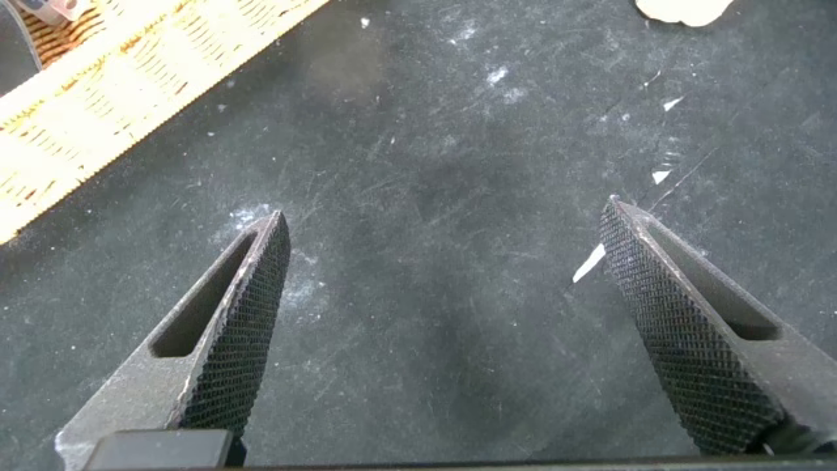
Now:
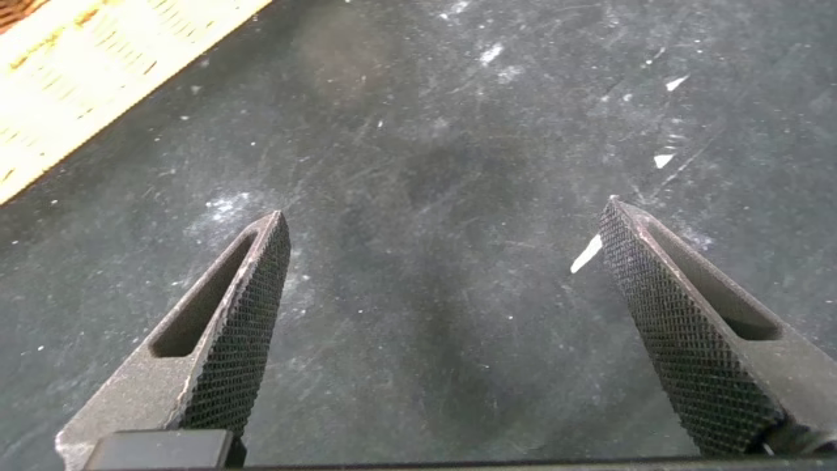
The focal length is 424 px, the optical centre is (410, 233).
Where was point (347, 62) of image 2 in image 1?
[362, 83]
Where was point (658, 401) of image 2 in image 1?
[657, 405]
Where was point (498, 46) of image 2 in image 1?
[504, 69]
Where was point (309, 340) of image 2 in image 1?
[324, 344]
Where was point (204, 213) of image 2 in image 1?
[228, 223]
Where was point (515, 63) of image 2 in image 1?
[519, 86]
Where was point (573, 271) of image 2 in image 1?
[575, 280]
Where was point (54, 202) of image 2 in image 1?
[89, 211]
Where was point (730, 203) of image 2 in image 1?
[725, 217]
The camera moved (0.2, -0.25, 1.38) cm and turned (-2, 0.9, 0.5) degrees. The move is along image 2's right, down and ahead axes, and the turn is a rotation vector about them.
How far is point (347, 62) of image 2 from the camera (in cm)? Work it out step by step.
In image 1: (362, 83)
Lens distortion: small
Without the rotation = (362, 83) rotated by (2, -0.9, -0.5) degrees = (353, 66)
Shift in x = 353 - 347 = 6 px, too small to triangulate
Estimated depth ~ 23.7 cm
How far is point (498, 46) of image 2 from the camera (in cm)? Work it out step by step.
In image 1: (504, 69)
Lens distortion: small
Without the rotation = (504, 69) rotated by (2, -0.9, -0.5) degrees = (497, 52)
Shift in y = 52 - 46 = 6 px, too small to triangulate
Estimated depth ~ 23.7 cm
